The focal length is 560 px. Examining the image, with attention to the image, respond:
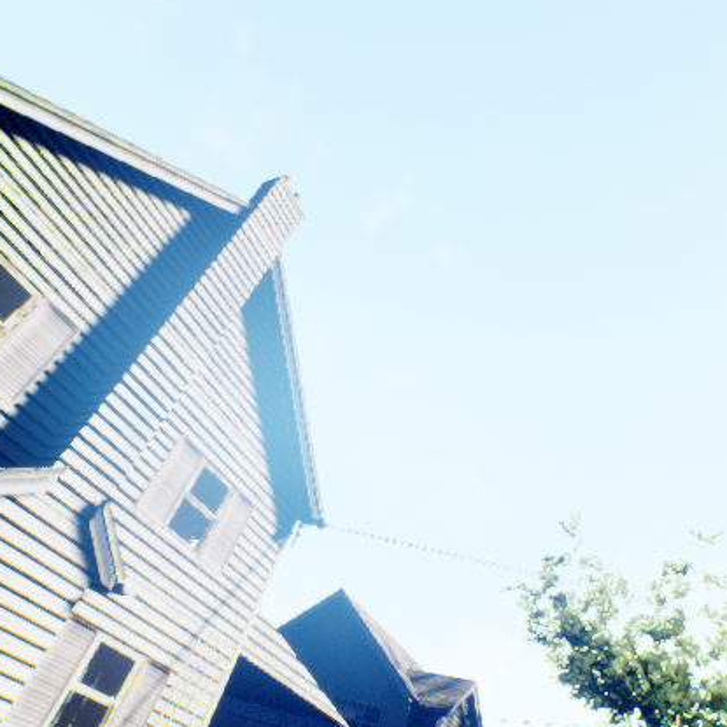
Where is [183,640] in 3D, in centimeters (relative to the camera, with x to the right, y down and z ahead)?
(-332, 511, 985)

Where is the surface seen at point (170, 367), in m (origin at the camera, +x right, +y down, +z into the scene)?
(-3.35, 0.12, 9.85)

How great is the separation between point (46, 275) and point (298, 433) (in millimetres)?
5988

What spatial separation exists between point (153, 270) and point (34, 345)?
8.98 ft

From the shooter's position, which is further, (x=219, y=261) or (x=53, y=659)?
(x=219, y=261)

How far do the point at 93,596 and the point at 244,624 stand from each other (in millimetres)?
3544

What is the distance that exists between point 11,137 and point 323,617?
84.2 ft

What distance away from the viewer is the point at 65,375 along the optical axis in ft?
29.1

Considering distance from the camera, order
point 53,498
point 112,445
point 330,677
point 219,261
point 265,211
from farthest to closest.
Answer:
1. point 330,677
2. point 265,211
3. point 219,261
4. point 112,445
5. point 53,498

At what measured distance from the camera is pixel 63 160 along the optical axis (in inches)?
372

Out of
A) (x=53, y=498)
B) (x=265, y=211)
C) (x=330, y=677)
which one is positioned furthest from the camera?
(x=330, y=677)

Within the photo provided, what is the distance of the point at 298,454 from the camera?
13.2m

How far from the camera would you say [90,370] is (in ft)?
30.3

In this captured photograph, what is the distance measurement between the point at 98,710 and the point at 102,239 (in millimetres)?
7830

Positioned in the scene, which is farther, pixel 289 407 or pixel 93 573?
pixel 289 407

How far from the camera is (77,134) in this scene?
9.28m

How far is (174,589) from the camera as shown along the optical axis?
987 cm

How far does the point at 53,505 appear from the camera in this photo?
25.5ft

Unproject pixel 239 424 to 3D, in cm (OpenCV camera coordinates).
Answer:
(-264, 136, 1185)

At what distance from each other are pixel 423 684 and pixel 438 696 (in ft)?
4.95

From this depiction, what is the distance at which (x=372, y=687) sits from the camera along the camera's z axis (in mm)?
24077

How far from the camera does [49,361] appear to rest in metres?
8.66

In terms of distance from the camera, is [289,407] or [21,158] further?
[289,407]
